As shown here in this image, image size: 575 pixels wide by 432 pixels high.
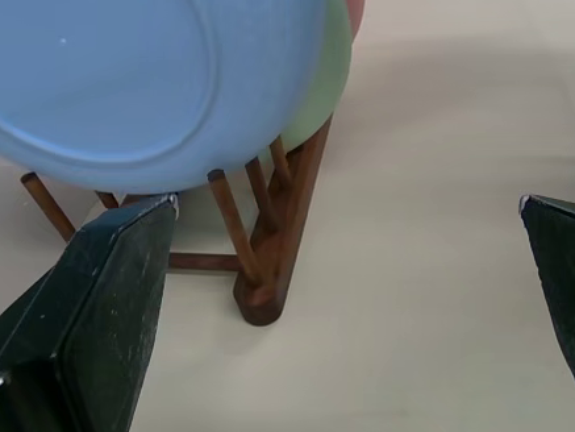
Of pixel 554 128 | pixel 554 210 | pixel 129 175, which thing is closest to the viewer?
pixel 554 210

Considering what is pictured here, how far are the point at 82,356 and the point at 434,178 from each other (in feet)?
0.94

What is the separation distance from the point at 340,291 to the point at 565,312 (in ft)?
0.64

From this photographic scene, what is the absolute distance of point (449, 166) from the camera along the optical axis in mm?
328

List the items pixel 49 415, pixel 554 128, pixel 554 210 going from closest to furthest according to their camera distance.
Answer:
pixel 49 415 < pixel 554 210 < pixel 554 128

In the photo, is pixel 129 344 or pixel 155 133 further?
pixel 155 133

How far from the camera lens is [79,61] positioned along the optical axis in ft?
0.65

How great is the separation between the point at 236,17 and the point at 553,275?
0.14 meters

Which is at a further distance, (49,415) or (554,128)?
(554,128)

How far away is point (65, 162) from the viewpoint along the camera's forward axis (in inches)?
9.27

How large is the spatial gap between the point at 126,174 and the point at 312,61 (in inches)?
3.89

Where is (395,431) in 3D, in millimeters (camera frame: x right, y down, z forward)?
(46, 92, 224)

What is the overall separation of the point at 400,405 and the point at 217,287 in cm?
12.0

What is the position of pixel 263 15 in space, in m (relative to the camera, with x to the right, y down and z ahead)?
(-0.008, -0.070, 0.179)

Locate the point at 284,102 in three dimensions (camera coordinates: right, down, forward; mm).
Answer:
(-1, -46, 208)

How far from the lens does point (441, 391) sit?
231 millimetres

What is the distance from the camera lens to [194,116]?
0.21 metres

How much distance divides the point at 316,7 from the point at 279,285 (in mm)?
143

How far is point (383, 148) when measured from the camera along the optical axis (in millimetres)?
353

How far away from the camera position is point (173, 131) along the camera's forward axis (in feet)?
0.71

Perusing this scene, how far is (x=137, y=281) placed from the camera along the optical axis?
8.2cm

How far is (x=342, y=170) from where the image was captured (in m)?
0.35
